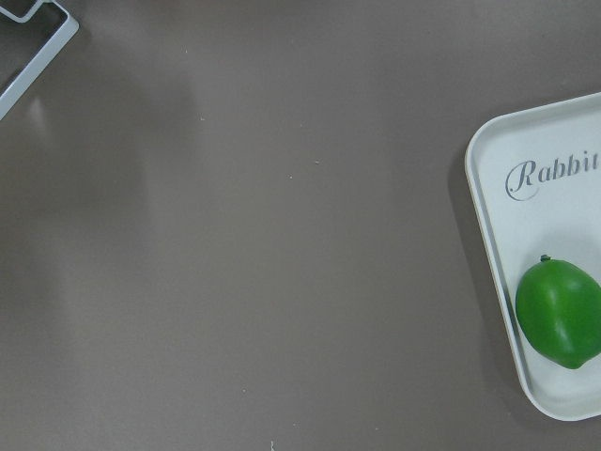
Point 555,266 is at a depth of 0.290 m.
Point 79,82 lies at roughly 0.324 m from the camera.
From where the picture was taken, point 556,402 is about 0.315 m away.
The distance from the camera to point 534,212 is 0.321 m.
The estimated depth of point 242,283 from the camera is 0.318 m.
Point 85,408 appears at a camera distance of 0.313 m.
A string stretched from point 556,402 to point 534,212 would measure 0.138 m.
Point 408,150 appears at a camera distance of 0.324 m.
